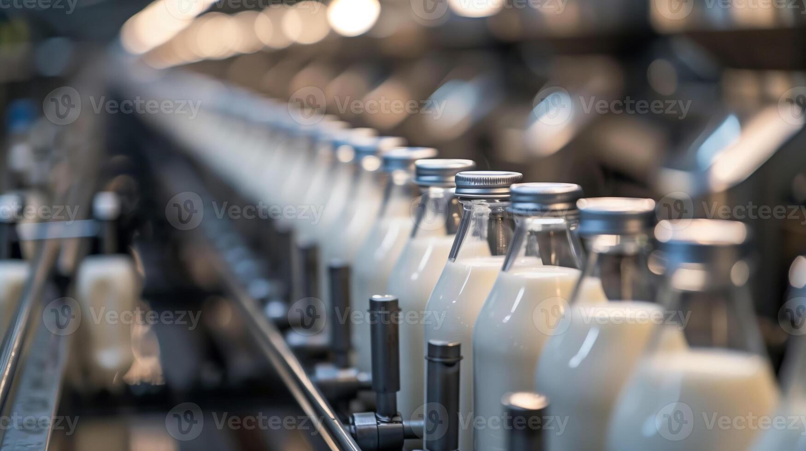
Question: Need to know how long the cylindrical metal post near [385, 353] is before moving on. Answer in a sentence.
Answer: The object referred to as the cylindrical metal post near [385, 353] is roughly 0.075 metres long.

Question: Need to know how long the metal bottle cap near [703, 241] is before moving on. Answer in a sentence.
Answer: The object referred to as the metal bottle cap near [703, 241] is roughly 0.040 metres long.

Question: What's the minimum gripper opening that fits around the cylindrical metal post near [385, 353]? Answer in a sentence.
Answer: The breadth of the cylindrical metal post near [385, 353] is about 0.016 metres.

Question: Say which is nearer to the lens: the cylindrical metal post near [385, 353] or the metal bottle cap near [703, 241]. Answer in a sentence.
Answer: In the depth comparison of the cylindrical metal post near [385, 353] and the metal bottle cap near [703, 241], the closer one is the metal bottle cap.

